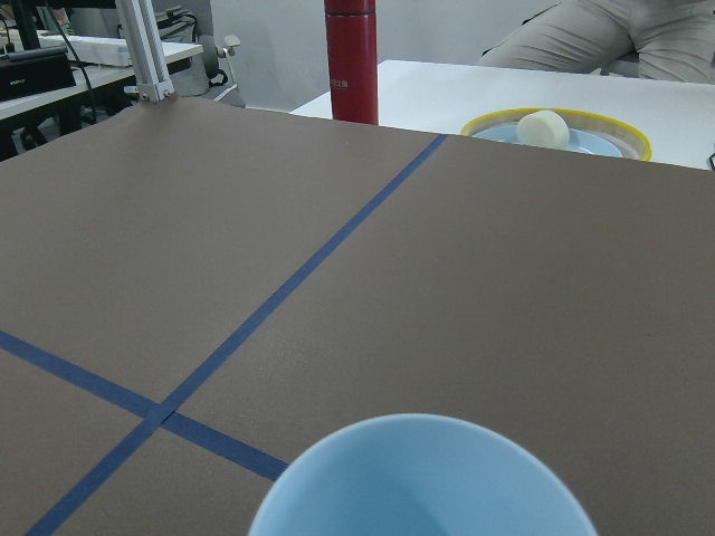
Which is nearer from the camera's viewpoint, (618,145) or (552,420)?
(552,420)

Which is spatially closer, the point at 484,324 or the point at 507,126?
the point at 484,324

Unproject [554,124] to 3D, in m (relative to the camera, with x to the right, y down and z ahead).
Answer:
(0.246, -0.181, 0.646)

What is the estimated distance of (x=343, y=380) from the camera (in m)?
0.268

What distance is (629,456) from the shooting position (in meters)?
0.224

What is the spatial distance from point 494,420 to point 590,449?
0.138 feet

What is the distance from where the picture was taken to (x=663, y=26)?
1179 mm

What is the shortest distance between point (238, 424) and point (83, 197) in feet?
1.053

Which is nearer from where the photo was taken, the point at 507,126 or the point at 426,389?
the point at 426,389

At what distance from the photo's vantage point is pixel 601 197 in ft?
1.357

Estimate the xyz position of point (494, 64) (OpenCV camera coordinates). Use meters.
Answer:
(0.340, -0.512, 1.289)

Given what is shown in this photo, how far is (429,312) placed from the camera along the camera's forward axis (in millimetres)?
309

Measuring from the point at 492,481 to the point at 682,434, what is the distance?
15.0cm

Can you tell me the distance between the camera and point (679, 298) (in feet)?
1.006

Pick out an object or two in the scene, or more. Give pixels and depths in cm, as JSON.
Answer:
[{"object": "red bottle", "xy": [352, 61], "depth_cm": 64.6}, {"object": "yellow-rimmed bowl", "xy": [619, 131], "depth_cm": 64.8}]

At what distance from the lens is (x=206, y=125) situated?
601 mm

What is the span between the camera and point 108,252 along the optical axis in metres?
0.384

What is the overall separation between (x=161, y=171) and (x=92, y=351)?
254mm
